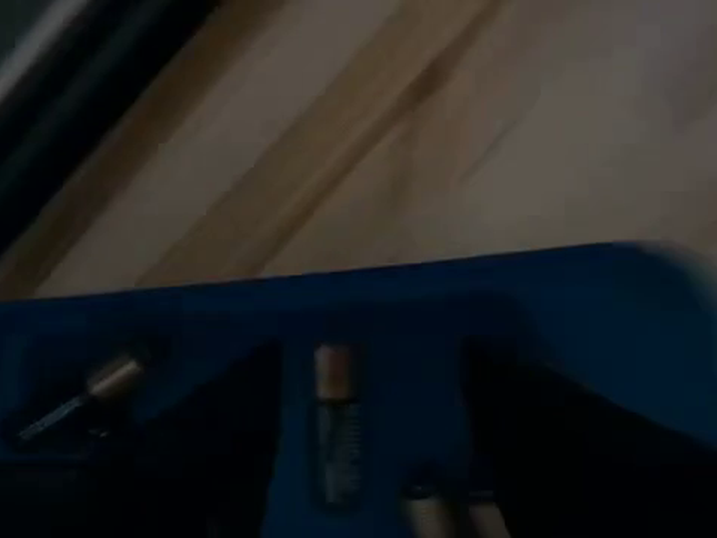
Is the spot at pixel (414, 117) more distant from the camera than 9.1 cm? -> yes
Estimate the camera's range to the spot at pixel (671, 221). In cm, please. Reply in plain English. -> The estimated depth of the spot at pixel (671, 221) from the camera is 14.5 cm.
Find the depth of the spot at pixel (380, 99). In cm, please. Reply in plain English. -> The distance between the lens and the spot at pixel (380, 99) is 14.5 cm.
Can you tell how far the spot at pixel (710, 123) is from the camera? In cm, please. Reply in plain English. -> In this image, the depth of the spot at pixel (710, 123) is roughly 14.4 cm.
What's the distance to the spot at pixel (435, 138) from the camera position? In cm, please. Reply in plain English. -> From the viewpoint of this photo, the spot at pixel (435, 138) is 14.5 cm away.
